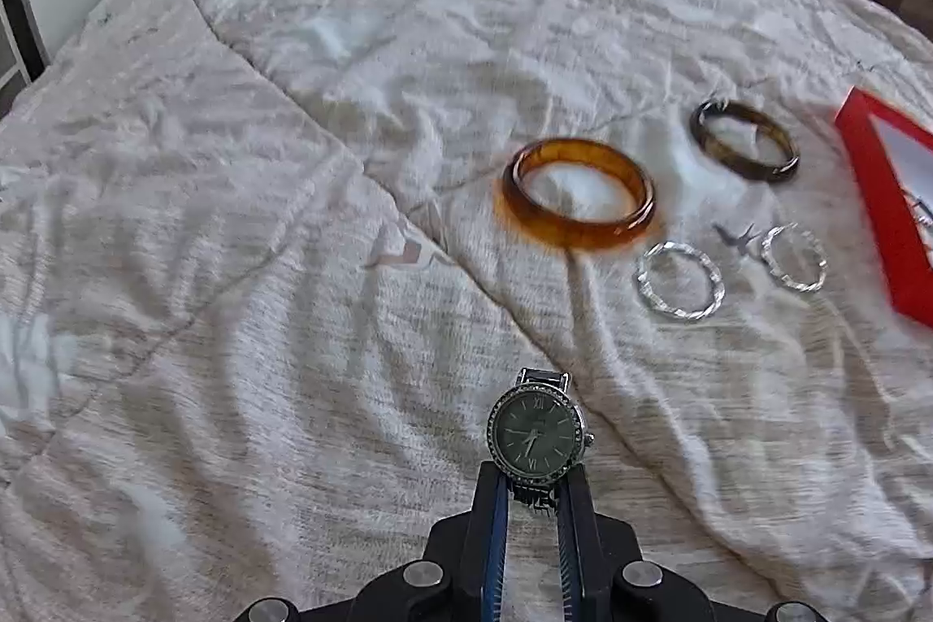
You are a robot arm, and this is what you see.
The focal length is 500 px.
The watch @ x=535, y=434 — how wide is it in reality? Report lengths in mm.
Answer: 24
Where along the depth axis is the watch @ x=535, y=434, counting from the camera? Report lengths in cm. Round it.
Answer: 11
